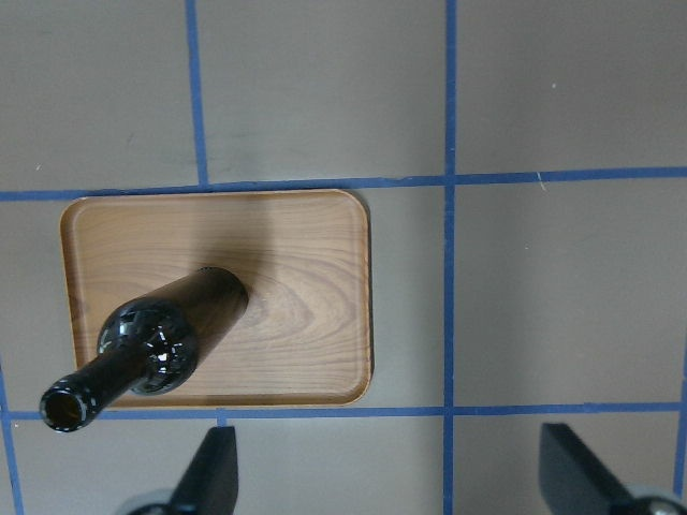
<question>What's the spacing between the jaw tips and the tray at (294, 246)?</question>
<answer>34.8 centimeters</answer>
<question>What's the spacing between the jaw tips and the bottle at (154, 340)?</question>
<answer>22.9 centimeters</answer>
